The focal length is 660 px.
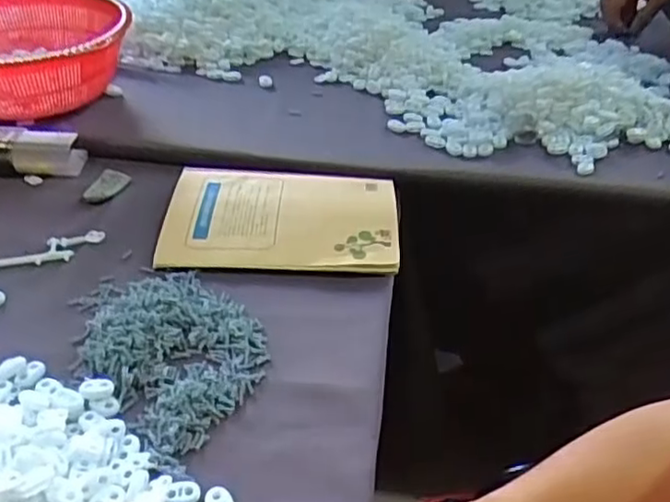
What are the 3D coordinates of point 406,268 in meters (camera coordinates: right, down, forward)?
(0.080, 0.019, 0.722)

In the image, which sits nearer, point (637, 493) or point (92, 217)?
point (637, 493)

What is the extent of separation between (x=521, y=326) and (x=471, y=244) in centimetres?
14.0

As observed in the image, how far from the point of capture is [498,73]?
83.4 cm

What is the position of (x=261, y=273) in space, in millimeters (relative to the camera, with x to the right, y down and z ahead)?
(-63, 19, 563)

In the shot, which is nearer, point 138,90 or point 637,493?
point 637,493

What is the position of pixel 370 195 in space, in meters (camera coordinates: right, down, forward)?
(0.035, -0.053, 0.631)

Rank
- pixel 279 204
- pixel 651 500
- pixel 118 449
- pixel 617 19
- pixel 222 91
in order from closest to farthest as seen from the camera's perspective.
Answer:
pixel 651 500
pixel 118 449
pixel 279 204
pixel 222 91
pixel 617 19

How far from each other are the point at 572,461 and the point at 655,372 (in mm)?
495

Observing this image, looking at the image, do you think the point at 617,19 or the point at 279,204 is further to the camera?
the point at 617,19

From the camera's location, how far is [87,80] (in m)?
0.71

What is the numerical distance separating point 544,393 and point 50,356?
1.895 feet

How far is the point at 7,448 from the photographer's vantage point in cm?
39.5

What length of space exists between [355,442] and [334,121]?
50.3 centimetres

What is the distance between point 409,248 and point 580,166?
0.20 meters

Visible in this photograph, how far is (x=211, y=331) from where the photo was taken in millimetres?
502

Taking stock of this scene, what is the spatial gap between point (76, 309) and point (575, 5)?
94.9 cm

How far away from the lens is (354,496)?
1.311 ft

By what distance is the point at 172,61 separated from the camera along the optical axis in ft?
2.88

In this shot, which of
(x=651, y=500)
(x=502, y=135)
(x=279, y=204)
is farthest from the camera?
(x=502, y=135)

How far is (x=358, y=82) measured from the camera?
33.06 inches

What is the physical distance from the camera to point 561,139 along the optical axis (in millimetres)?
731

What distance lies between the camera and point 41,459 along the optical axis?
0.39 meters
